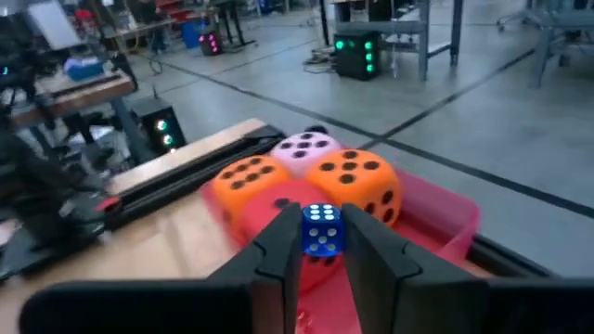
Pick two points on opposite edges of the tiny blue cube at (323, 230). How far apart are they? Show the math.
Actual size ≈ 1.9 cm
Endpoints: (323, 203), (323, 257)
Size in the image = 257 - 203 = 54 px
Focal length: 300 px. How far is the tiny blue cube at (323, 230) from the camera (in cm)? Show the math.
Depth = focal length × actual size / size in the image = 300 × 1.9 / 54 = 10.6 cm
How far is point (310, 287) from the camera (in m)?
0.290
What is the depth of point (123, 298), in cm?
3.5
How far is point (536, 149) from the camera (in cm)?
178.3
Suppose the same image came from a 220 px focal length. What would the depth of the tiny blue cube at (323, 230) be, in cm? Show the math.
Depth = focal length × actual size / size in the image = 220 × 1.9 / 54 = 7.7 cm
